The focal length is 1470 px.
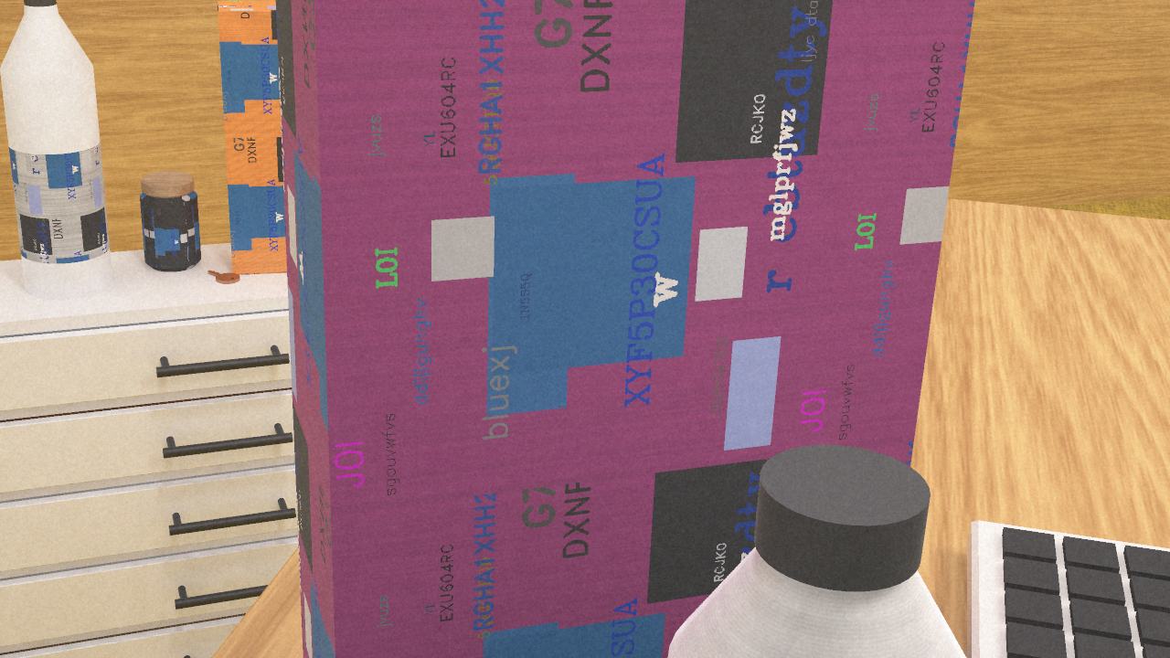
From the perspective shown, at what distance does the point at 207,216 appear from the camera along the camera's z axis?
284.7cm

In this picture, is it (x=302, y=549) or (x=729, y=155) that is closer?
(x=729, y=155)

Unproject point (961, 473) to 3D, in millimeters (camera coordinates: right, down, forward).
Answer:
(141, 54, 550)

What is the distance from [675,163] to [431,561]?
108mm

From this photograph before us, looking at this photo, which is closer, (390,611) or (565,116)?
(565,116)

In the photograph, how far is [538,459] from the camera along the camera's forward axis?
0.339m

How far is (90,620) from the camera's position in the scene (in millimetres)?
1592

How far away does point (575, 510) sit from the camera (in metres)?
0.348

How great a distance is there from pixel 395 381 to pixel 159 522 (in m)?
1.339

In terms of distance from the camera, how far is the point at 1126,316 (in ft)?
2.323

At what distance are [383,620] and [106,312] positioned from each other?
1227 mm

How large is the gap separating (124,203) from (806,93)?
8.631 ft

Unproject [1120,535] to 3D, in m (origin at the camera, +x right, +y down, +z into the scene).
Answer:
(0.187, 0.072, 0.512)

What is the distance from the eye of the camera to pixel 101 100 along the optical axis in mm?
2697

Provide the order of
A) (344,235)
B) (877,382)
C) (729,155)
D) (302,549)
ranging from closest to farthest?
(344,235)
(729,155)
(877,382)
(302,549)

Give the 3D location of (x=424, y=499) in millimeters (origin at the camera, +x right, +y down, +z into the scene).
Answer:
(-37, 39, 334)

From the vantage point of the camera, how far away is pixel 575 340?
0.331 metres

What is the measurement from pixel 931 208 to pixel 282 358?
1.238 meters

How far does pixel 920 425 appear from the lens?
0.587 m

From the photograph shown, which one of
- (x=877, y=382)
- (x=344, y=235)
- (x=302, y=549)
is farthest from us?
(x=302, y=549)

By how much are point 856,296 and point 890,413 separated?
1.39 inches

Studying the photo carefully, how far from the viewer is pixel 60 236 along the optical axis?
4.872ft
